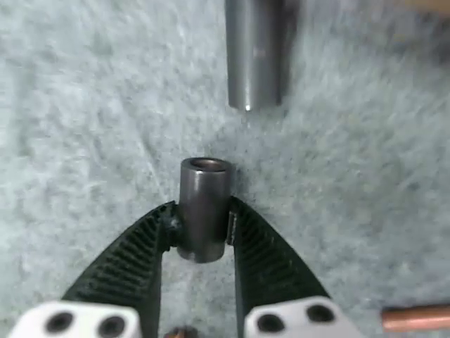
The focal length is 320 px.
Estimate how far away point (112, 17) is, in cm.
10.8
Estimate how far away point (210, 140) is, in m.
0.124
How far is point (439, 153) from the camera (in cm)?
12.2
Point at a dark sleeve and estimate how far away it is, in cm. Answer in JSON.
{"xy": [203, 208], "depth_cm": 11.6}
